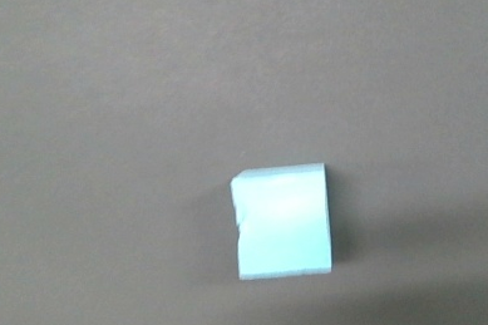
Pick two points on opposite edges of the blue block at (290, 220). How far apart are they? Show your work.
True size: about 5.2 cm
Opposite edges: (238, 225), (328, 217)
Apparent size = sqrt((328 - 238)^2 + (225 - 217)^2) = 90 px
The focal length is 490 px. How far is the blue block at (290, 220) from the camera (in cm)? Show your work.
Depth = focal length * true size / apparent size = 490 * 5.2 / 90 = 28.3 cm
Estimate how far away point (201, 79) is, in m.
0.337
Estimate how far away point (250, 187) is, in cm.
28.0
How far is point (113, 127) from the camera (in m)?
0.343
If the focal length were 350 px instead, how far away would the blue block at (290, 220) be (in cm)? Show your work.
Depth = focal length * true size / apparent size = 350 * 5.2 / 90 = 20.2 cm
